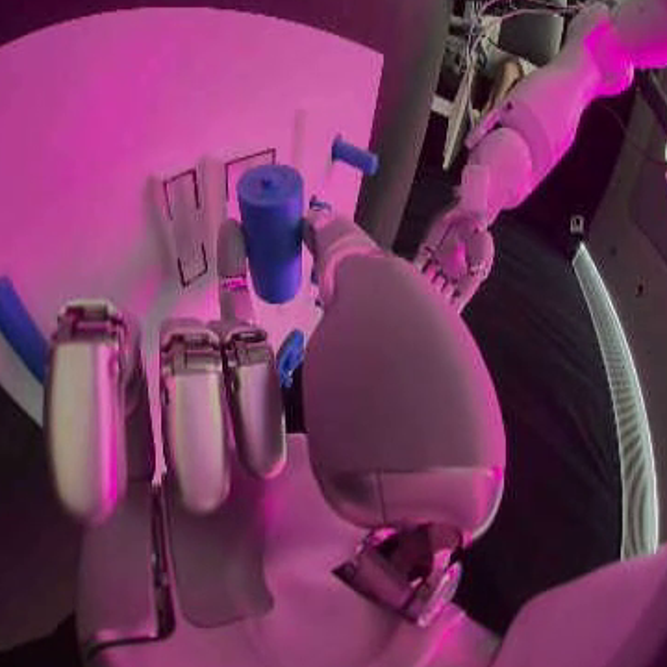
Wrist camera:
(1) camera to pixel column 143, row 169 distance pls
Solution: Approximately 86 mm.
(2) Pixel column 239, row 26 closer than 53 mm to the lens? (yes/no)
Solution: No.
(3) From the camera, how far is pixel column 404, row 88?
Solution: Approximately 327 mm.
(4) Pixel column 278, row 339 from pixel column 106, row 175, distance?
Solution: Approximately 257 mm.
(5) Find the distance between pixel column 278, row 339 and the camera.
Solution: Approximately 318 mm.
